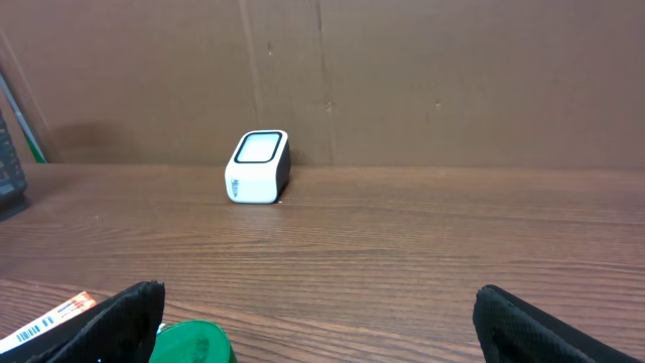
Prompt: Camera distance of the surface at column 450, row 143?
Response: 567mm, roughly.

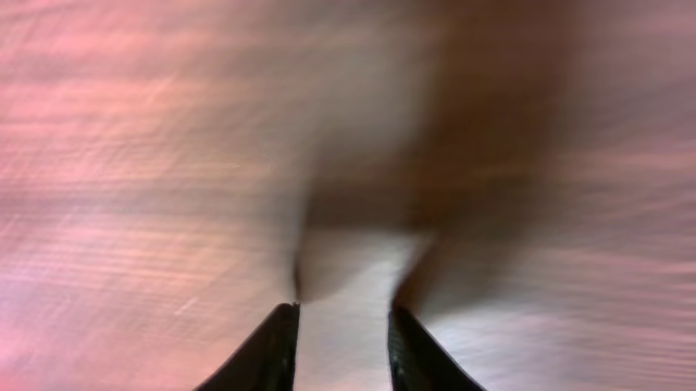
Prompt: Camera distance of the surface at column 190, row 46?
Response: 74mm, roughly.

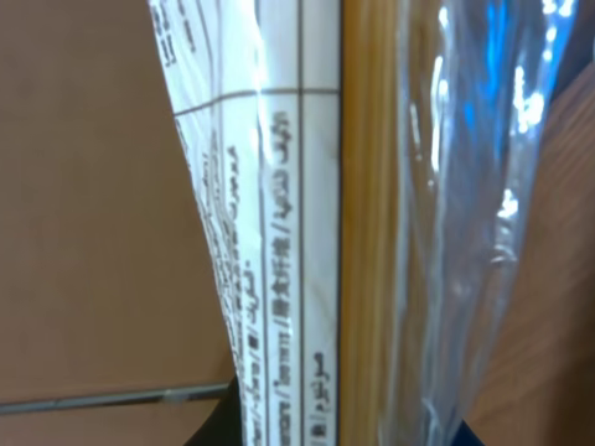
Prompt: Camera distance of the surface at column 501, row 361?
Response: 318mm, roughly.

